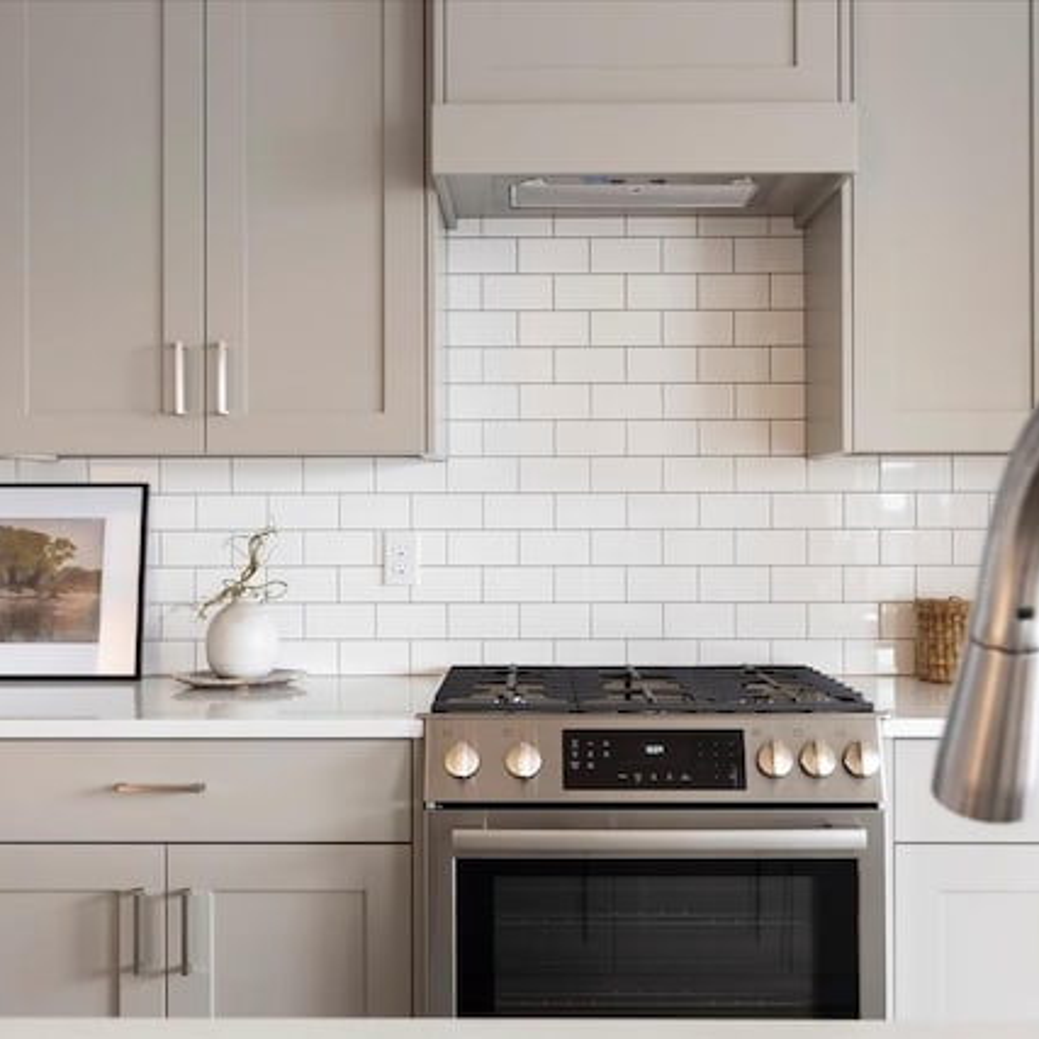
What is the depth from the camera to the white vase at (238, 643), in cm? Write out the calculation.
Opposite edges: (242, 599), (242, 679)
Real size across the line of sight: about 16.5 cm
Size in pixels = 679 - 599 = 80 px
Focal length: about 1290 px
Distance = focal length * real size / size in pixels = 1290 * 16.5 / 80 = 266.1 cm
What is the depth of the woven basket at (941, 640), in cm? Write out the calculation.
Opposite edges: (941, 598), (941, 684)
Real size across the line of sight: about 18.2 cm
Size in pixels = 684 - 598 = 86 px
Distance = focal length * real size / size in pixels = 1290 * 18.2 / 86 = 273.0 cm
